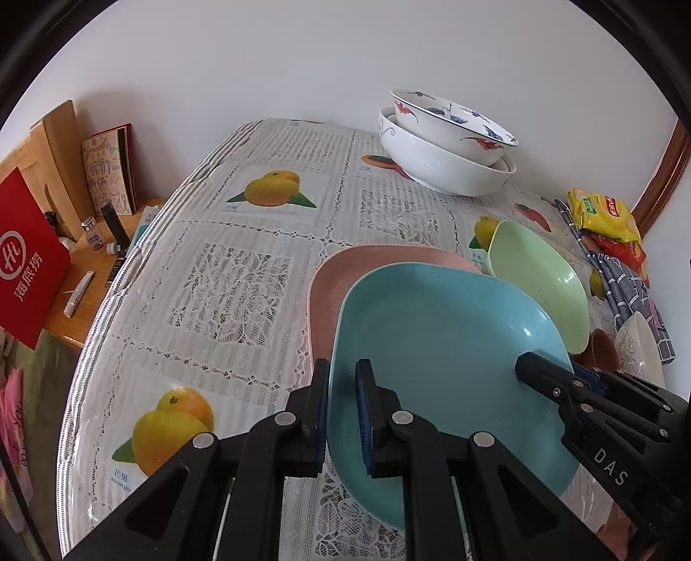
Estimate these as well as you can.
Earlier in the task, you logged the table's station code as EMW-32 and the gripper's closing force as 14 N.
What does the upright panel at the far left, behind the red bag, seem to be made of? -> It seems to be made of wood.
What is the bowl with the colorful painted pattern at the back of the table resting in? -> It is resting in a larger white bowl.
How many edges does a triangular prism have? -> A triangular prism has nine edges.
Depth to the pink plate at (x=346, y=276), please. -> 175 millimetres
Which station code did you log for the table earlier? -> You logged the station code EMW-32.
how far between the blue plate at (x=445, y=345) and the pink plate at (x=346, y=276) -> 77 millimetres
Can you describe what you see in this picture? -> A black gripper is in front of a table with a fruit-patterned cloth, which holds several colored plates, some bowls and a few snack packets.
